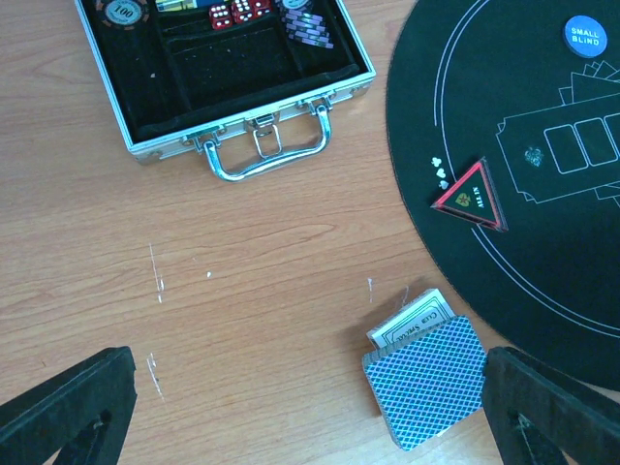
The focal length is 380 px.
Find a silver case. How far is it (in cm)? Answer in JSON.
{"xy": [205, 138], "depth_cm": 29.3}
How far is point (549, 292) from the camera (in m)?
0.328
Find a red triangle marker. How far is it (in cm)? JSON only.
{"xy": [470, 199], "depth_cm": 33.0}
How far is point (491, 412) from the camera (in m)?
0.091
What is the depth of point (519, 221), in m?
0.337
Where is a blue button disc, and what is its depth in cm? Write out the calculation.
Location: (584, 34)
Endpoints: (569, 20), (601, 53)
Apparent size = √((601 - 569)² + (53 - 20)²) = 46 px
True size ≈ 4.7 cm
Distance from the camera = focal length × true size / apparent size = 380 × 4.7 / 46 = 38.8 cm
